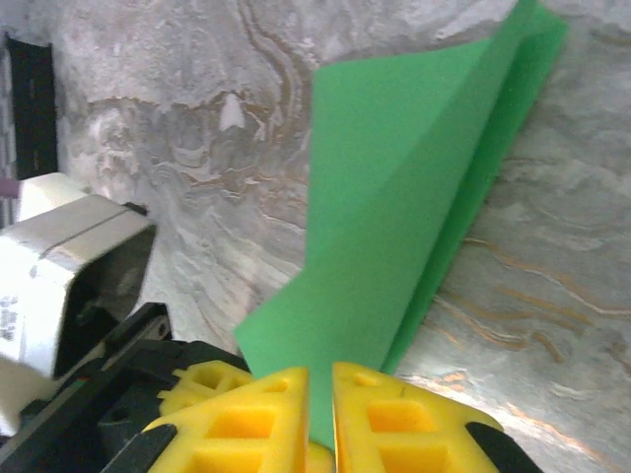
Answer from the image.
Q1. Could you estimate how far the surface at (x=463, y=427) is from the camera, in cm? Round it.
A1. 6

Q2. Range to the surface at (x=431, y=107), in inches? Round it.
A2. 4

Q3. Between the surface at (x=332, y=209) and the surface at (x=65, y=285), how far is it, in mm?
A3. 86

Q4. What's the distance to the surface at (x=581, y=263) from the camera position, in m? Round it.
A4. 0.09

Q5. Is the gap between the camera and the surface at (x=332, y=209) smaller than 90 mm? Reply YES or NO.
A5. NO

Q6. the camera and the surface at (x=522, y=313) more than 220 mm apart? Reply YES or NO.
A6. NO

